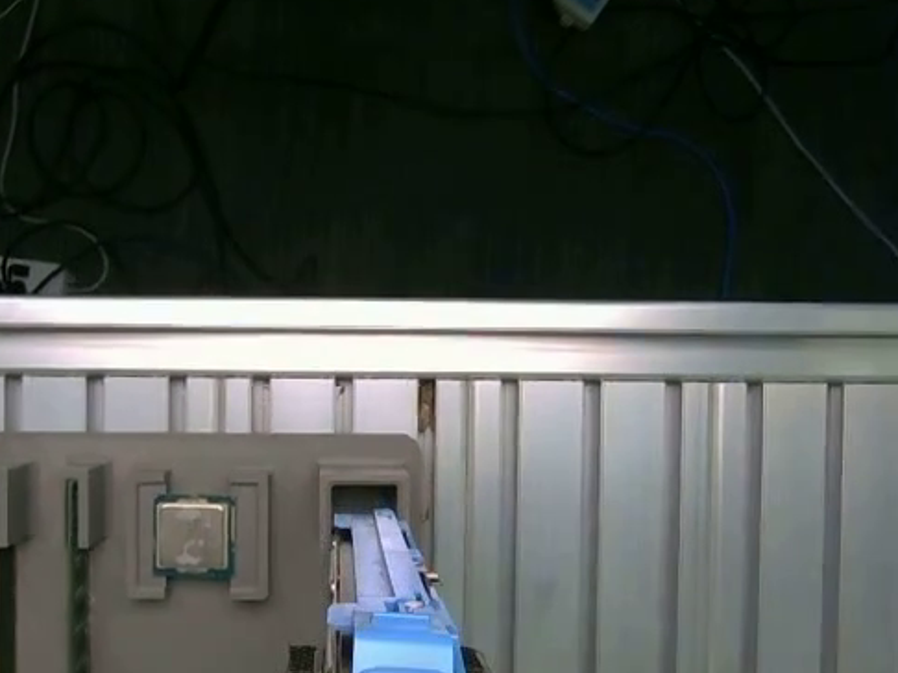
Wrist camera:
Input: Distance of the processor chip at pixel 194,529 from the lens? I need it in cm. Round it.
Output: 33 cm
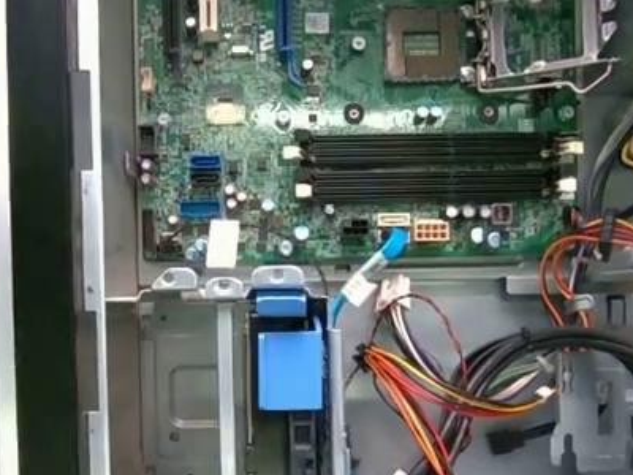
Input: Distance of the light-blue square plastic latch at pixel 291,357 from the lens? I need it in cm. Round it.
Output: 21 cm
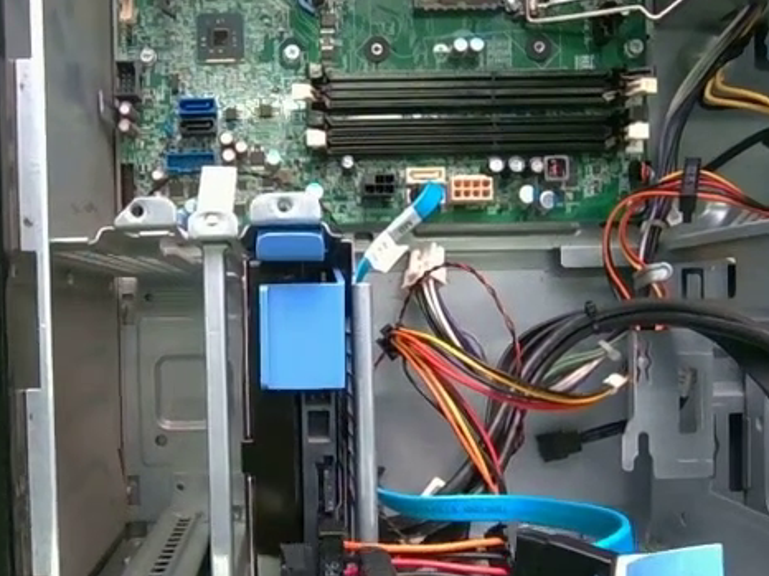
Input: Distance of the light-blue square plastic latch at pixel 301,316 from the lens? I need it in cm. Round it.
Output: 16 cm
